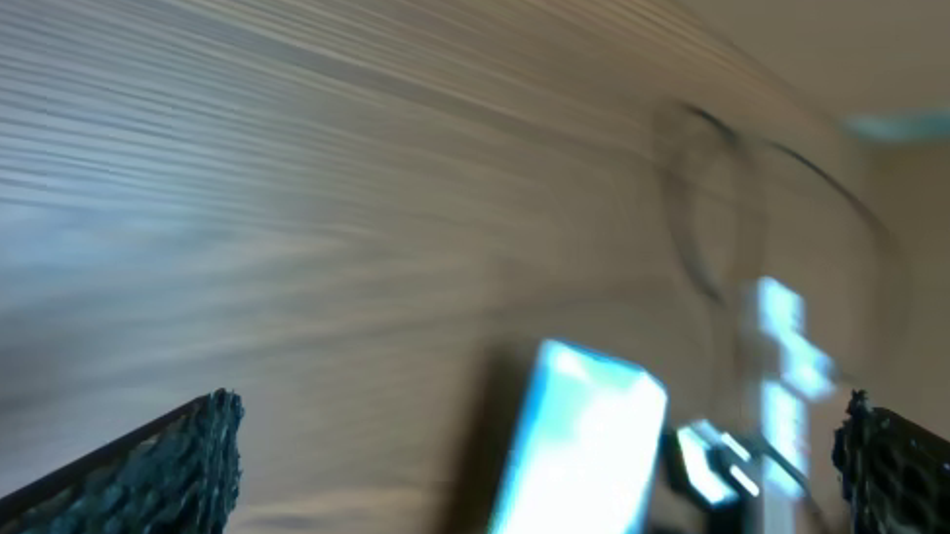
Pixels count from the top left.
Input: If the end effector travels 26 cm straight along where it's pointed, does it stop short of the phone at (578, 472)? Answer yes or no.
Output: No.
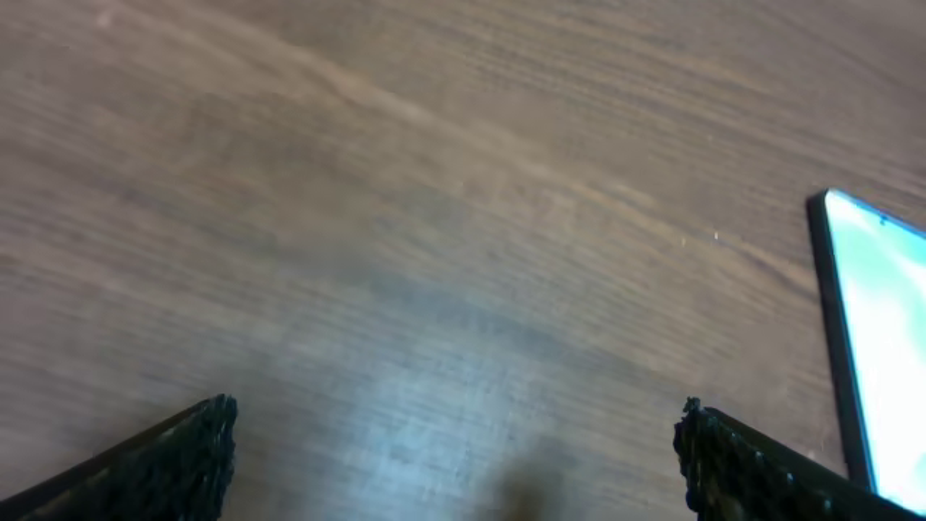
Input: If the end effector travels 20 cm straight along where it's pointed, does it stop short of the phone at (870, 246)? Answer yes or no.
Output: No.
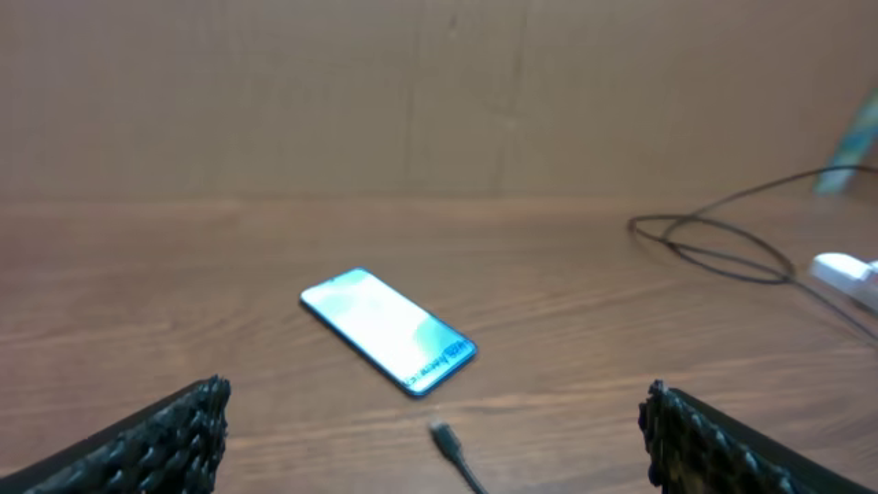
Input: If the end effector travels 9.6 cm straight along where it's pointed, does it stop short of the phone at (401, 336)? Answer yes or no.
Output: Yes.
